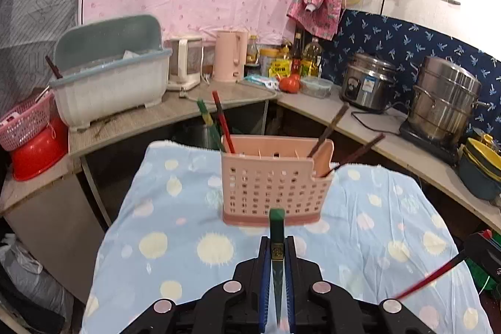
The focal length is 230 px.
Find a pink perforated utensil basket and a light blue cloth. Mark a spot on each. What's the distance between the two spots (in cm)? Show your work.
Pink perforated utensil basket: at (269, 172), depth ≈ 33.9 cm
Light blue cloth: at (378, 237), depth ≈ 40.7 cm
Offset in the image plane ≈ 24.3 cm
Depth offset = 40.7 − 33.9 = 6.8 cm
Total distance = √(offset in the image plane² + depth offset²) = √(24.3² + 6.8²) = 25.2 cm
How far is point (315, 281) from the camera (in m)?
0.085
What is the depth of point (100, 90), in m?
0.452
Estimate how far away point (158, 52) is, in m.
0.524
